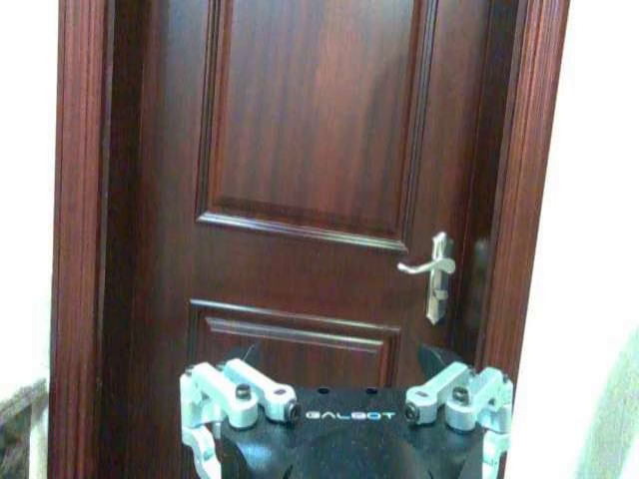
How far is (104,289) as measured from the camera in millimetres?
550

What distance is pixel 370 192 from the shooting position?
25.90 inches

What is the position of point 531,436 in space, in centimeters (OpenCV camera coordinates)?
(39.0, 27.6, 60.9)

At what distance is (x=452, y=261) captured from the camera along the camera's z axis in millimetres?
627

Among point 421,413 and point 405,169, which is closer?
point 421,413

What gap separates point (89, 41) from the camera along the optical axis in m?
0.517

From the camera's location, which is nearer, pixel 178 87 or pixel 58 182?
pixel 58 182

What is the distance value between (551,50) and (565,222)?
0.226 meters

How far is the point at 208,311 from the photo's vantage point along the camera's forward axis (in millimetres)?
654

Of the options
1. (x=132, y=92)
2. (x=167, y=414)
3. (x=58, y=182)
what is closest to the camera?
(x=58, y=182)

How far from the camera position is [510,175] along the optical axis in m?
0.564

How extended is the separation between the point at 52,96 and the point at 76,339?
1.015 feet

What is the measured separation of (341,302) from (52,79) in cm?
58.8

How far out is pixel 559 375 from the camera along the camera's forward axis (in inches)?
23.79

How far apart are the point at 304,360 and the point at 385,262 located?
0.227 metres

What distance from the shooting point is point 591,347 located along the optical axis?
23.77 inches

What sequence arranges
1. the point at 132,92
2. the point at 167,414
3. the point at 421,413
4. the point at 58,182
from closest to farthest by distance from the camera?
the point at 421,413 → the point at 58,182 → the point at 132,92 → the point at 167,414

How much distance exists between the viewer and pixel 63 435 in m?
0.550

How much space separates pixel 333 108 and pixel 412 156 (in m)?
0.175

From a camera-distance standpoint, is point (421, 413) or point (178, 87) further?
point (178, 87)

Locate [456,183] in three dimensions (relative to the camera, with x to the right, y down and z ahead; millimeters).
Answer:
(270, -91, 665)

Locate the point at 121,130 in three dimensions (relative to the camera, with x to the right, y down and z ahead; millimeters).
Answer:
(-356, -146, 561)

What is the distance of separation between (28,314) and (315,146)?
0.542 m
